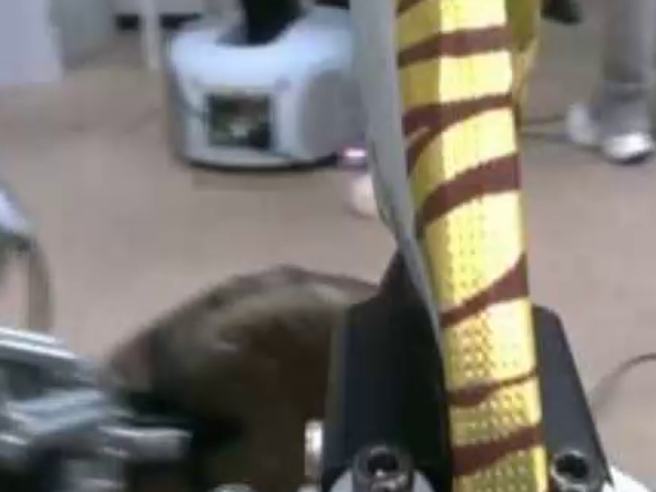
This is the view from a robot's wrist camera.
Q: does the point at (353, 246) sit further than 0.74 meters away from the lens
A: yes
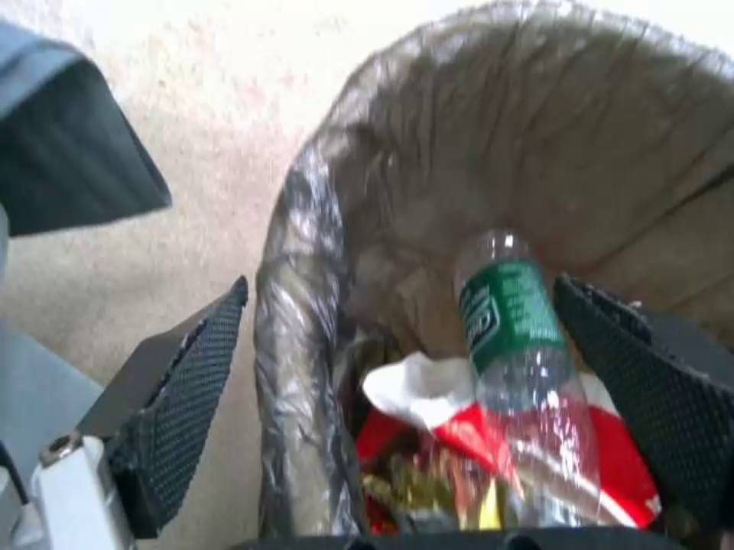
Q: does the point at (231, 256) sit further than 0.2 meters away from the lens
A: yes
